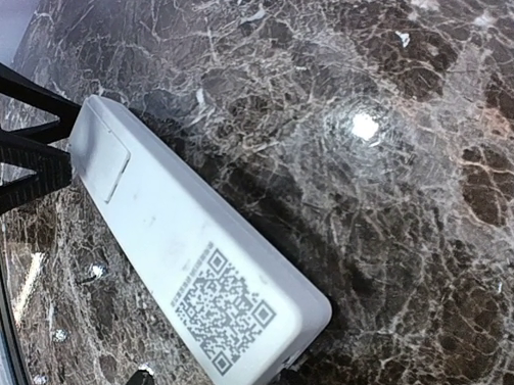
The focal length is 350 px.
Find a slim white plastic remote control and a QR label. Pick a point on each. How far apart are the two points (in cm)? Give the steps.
Slim white plastic remote control: pixel (246, 313), depth ~ 8.4 cm
QR label: pixel (223, 315), depth ~ 8.9 cm
Offset across the image ~ 0.6 cm
Depth offset = 8.9 - 8.4 = 0.5 cm
Straight-line distance = sqrt(offset across the image**2 + depth offset**2) = sqrt(0.6**2 + 0.5**2) = 0.8 cm
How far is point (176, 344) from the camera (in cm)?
13.0
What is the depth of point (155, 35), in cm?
16.8
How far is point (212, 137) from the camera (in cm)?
13.0
